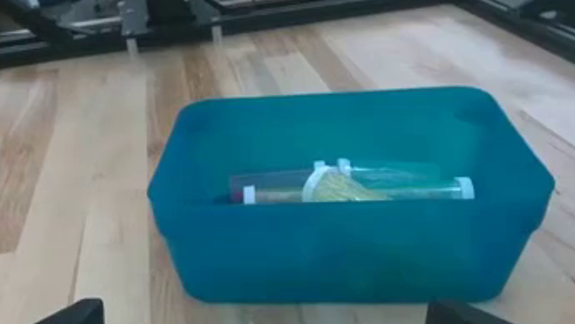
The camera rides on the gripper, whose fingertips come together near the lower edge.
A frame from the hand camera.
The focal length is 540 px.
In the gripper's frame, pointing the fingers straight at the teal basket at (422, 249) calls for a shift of 8.5 cm right and 4.3 cm down.
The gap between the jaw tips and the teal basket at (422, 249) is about 16.4 cm.
